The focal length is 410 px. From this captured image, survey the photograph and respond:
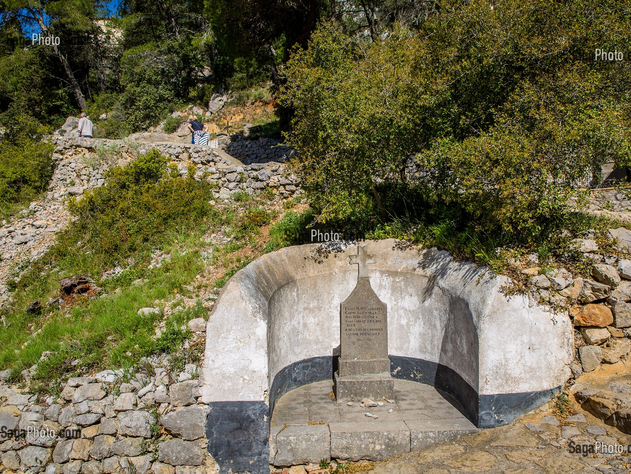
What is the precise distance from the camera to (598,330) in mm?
5890

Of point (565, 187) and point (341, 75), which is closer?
point (565, 187)

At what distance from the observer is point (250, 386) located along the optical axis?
18.8ft

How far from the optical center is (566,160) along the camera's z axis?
19.6 ft

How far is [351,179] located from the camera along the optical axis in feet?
24.2

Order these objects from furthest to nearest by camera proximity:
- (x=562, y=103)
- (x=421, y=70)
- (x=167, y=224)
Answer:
(x=167, y=224) > (x=421, y=70) > (x=562, y=103)

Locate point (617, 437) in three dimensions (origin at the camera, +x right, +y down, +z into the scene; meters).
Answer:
(3.69, 2.45, 4.87)

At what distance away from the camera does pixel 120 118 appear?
22058 mm

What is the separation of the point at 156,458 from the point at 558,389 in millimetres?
5730

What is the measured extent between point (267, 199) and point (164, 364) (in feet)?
18.7

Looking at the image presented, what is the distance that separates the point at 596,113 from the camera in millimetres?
5967

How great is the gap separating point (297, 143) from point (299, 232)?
1.89 meters

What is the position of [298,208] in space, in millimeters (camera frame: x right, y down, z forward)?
(-439, -743, 10591)

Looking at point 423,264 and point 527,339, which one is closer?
point 527,339

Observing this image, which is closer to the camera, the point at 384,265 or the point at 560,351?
the point at 560,351

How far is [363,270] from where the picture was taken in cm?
699

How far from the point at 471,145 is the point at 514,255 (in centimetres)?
183

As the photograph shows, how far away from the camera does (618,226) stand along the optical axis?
272 inches

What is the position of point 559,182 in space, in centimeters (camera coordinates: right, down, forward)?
(382, -85, 626)

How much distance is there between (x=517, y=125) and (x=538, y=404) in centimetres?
425

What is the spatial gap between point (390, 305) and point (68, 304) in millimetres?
6516

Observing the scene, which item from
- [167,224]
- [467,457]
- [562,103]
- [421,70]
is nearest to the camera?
[467,457]

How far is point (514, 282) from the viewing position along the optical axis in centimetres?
583
